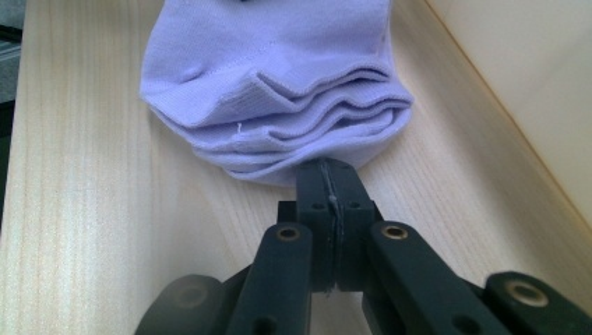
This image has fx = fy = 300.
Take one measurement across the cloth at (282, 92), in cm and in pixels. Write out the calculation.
Real span ≈ 9.0 cm
Edge pixels: (140, 92), (408, 92)
Apparent span = 408 − 140 = 268 px
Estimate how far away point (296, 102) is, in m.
0.091
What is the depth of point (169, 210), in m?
0.115
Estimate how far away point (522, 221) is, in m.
0.107
